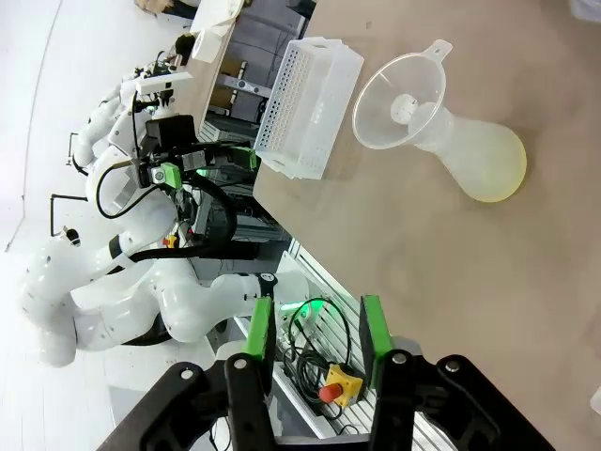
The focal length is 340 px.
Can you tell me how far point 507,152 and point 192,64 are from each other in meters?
1.936

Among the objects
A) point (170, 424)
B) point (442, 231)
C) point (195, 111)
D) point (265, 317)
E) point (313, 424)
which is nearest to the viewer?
point (170, 424)

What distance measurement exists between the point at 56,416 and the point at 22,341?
0.801 meters

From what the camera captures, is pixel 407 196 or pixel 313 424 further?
pixel 313 424

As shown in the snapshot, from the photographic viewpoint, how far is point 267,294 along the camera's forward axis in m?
0.832

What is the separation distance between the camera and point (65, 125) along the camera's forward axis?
3.160m

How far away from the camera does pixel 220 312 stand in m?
0.750

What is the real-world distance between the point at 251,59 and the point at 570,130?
10.765ft

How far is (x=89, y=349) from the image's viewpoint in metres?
0.644

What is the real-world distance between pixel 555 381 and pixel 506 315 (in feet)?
0.366

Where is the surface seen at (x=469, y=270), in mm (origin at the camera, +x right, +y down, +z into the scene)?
(224, 56, 419)

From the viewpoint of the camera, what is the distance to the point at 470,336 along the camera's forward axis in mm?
403

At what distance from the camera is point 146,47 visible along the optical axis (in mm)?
3266

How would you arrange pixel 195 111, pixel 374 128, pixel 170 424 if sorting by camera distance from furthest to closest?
pixel 195 111 → pixel 374 128 → pixel 170 424

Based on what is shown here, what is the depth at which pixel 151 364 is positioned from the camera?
254.0 cm

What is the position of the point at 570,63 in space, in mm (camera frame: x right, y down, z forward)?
(342, -211, 299)

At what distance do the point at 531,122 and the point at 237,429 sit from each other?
0.457m

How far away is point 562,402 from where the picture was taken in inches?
10.94

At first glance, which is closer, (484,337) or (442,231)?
(484,337)

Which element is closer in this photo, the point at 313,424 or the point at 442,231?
the point at 442,231

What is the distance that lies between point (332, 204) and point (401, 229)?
17.8 centimetres

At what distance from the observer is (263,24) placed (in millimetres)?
2958

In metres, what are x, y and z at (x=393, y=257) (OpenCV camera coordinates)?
(0.145, 0.047, 0.529)
